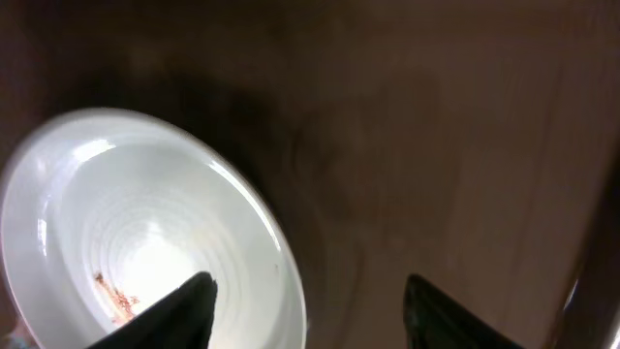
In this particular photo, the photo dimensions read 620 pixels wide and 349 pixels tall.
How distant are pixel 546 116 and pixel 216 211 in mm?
154

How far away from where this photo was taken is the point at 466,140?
5.11 inches

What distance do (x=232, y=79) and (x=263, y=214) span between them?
2.61 inches

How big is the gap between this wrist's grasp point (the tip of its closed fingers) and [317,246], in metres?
0.062

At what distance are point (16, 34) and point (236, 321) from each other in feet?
0.666

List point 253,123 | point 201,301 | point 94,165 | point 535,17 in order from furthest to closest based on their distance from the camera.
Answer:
point 94,165, point 253,123, point 535,17, point 201,301

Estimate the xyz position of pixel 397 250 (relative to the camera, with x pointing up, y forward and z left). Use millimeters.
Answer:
(-36, 147, -42)

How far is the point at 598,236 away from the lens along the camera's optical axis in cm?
12.5

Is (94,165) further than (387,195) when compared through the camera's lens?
Yes

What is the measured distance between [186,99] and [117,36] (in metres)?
0.049

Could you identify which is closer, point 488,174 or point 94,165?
point 488,174

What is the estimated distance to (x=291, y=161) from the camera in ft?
0.493

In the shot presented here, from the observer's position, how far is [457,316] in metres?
0.066

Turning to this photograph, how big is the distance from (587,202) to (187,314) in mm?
150

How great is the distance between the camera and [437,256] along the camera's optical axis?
143mm

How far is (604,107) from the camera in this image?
11.6cm

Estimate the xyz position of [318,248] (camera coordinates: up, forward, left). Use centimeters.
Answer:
(-3.8, 15.7, -0.6)

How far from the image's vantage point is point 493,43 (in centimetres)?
12.0

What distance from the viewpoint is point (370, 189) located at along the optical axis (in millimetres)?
144

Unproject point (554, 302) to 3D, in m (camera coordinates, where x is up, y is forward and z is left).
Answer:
(-0.056, 0.134, -0.107)

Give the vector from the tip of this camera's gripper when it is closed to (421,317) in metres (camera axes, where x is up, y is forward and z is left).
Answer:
(-0.002, -0.016, -0.029)

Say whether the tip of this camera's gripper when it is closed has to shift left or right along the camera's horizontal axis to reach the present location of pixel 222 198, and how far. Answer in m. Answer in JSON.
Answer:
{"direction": "left", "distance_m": 0.044}

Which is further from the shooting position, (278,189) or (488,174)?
(278,189)

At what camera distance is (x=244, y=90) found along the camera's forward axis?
0.148m

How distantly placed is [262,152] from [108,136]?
90mm

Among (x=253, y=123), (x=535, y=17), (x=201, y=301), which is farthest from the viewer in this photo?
(x=253, y=123)

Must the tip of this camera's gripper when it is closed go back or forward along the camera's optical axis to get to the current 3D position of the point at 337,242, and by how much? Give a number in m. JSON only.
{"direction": "forward", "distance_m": 0.059}
